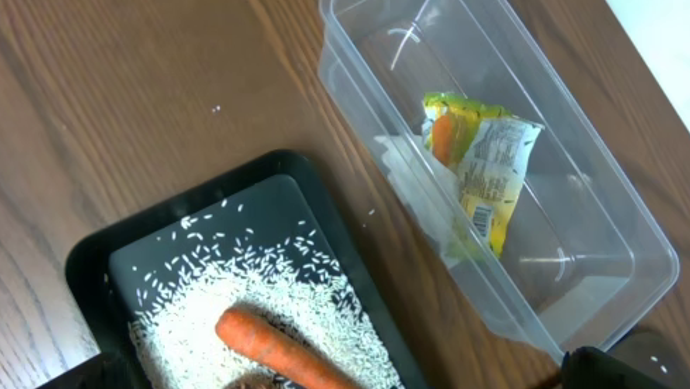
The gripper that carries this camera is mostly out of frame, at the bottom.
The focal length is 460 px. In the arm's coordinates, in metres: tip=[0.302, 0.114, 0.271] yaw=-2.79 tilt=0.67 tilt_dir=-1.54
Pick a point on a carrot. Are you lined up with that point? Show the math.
Carrot: at (247, 333)
Going straight down, the gripper lands at: (259, 312)
Offset right in the image ≈ -0.011 m
Offset up in the image ≈ -0.014 m
Image right, in the arm's axes = (cos(yaw), sin(yaw)) = (cos(-2.79), sin(-2.79)) = (-0.939, -0.344)
Image up, in the arm's axes = (-sin(yaw), cos(yaw)) = (0.344, -0.939)
Move = offset right × image right + offset up × image up = -0.011 × (-0.939, -0.344) + (-0.014) × (0.344, -0.939) = (0.006, 0.017) m
Goal = tip + move = (0.302, 0.114) + (0.006, 0.017) = (0.308, 0.131) m
Distance to move = √(0.006² + 0.017²) = 0.018 m
Lined up (within 0.02 m)? 0.018 < 0.02, so yes
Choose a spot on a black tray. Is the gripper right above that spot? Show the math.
Black tray: at (102, 298)
Going straight down, the gripper lands at: (259, 312)
Offset right in the image ≈ -0.116 m
Offset up in the image ≈ 0.009 m
Image right, in the arm's axes = (cos(yaw), sin(yaw)) = (cos(-2.79), sin(-2.79)) = (-0.939, -0.344)
Image up, in the arm's axes = (-sin(yaw), cos(yaw)) = (0.344, -0.939)
Move = offset right × image right + offset up × image up = -0.116 × (-0.939, -0.344) + 0.009 × (0.344, -0.939) = (0.112, 0.031) m
Goal = tip + move = (0.302, 0.114) + (0.112, 0.031) = (0.414, 0.145) m
Distance to move = √(0.112² + 0.031²) = 0.116 m
Lined up (within 0.02 m)? 0.116 ≥ 0.02, so no
